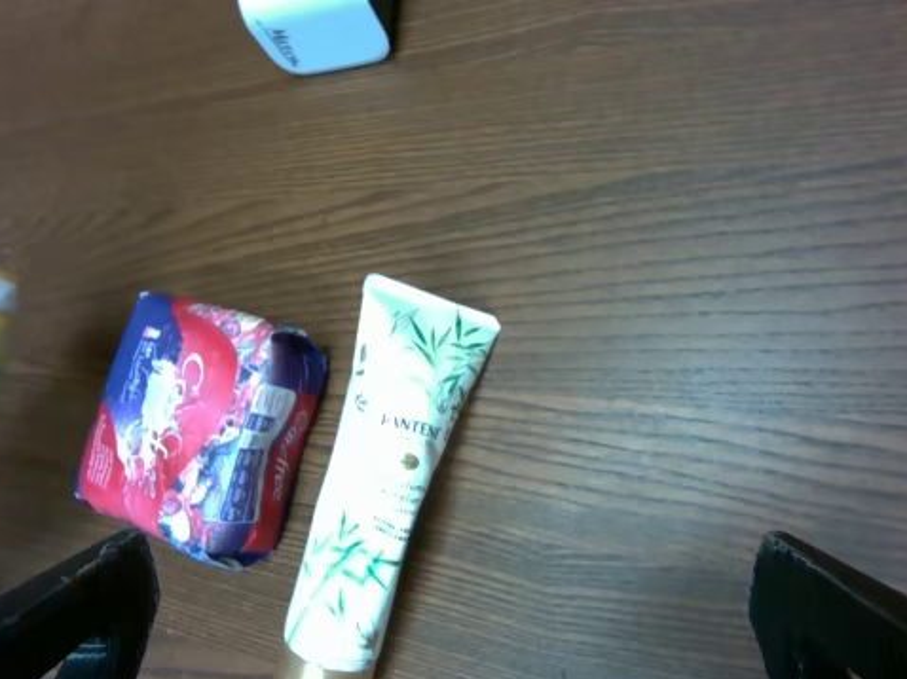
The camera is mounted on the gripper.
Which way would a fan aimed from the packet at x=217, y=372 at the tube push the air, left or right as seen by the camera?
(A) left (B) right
B
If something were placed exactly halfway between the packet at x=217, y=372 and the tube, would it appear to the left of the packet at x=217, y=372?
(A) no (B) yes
A
